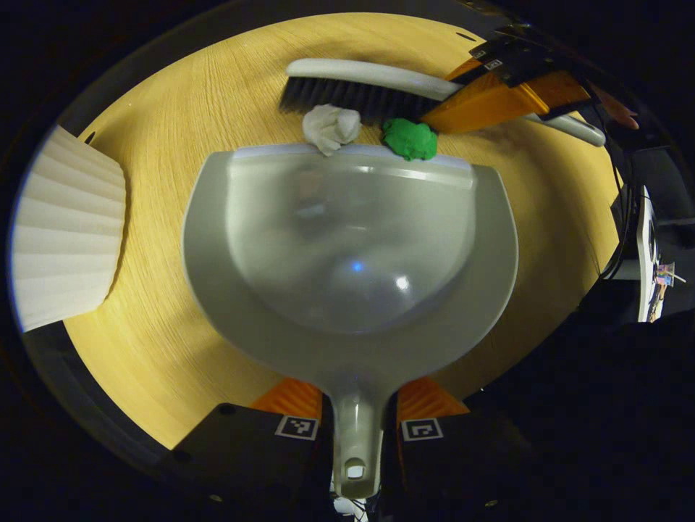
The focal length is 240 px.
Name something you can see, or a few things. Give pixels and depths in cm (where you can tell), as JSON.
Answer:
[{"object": "broom", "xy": [365, 88]}, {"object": "dustpan", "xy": [351, 254], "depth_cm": 20.3}, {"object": "white paper wad", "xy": [331, 128]}, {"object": "ribbed white garbage bin", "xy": [67, 231]}]

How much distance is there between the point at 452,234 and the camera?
7.97 inches

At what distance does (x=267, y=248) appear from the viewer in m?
0.19

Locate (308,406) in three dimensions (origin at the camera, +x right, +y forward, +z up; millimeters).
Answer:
(-17, 78, -69)

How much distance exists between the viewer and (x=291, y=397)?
0.276ft

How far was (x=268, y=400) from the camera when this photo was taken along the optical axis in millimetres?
80

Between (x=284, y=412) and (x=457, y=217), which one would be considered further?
(x=457, y=217)

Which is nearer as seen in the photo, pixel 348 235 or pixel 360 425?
pixel 360 425

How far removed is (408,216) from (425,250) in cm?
3.9

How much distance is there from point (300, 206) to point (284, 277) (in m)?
0.07

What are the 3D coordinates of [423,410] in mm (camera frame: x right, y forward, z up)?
(30, 73, -70)

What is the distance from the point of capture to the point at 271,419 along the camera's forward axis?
0.201 ft

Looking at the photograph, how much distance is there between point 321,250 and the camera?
0.20 meters

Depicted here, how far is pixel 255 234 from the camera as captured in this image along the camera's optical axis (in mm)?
191

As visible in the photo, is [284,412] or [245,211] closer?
[284,412]

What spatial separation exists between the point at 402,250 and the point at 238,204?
0.518ft

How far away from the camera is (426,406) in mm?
76

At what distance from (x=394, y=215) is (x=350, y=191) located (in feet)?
0.16
